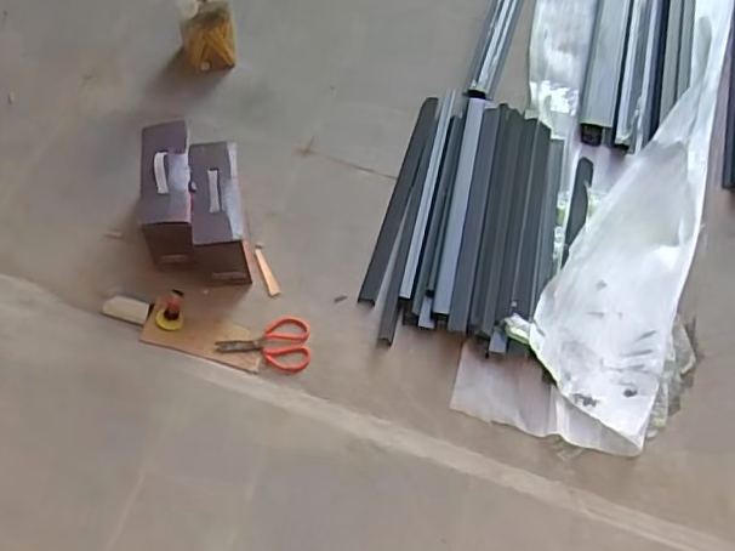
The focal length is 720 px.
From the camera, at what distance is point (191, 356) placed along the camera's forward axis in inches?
57.80

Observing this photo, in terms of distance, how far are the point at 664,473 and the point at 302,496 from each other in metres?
0.73

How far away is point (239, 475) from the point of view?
1.33m

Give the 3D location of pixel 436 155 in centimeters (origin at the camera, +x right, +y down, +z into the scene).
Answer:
(16.3, -28.5, 171.2)

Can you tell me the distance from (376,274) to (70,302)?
665 mm

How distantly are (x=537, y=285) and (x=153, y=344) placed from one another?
0.83 metres

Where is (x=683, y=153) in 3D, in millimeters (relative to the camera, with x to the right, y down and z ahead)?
(759, -293, 1725)

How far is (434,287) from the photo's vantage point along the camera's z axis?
1.56m

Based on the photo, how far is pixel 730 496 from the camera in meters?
1.42

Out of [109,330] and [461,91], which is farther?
[461,91]

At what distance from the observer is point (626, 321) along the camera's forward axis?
1572 millimetres

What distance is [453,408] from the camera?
4.800 feet

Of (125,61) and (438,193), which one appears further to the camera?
(125,61)

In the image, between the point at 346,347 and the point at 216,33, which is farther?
the point at 216,33

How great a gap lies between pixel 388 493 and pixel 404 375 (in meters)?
0.28

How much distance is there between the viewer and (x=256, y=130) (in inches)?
68.62

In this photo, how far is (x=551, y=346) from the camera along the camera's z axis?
4.849ft

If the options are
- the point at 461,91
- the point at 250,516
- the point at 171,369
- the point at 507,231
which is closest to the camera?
the point at 250,516

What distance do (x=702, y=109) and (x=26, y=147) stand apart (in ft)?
5.51

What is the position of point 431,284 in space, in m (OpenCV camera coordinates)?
(0.139, 0.020, 1.562)

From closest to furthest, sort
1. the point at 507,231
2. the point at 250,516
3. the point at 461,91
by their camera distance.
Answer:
the point at 250,516 < the point at 507,231 < the point at 461,91

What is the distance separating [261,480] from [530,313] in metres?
0.65

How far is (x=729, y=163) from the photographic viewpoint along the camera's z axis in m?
1.77
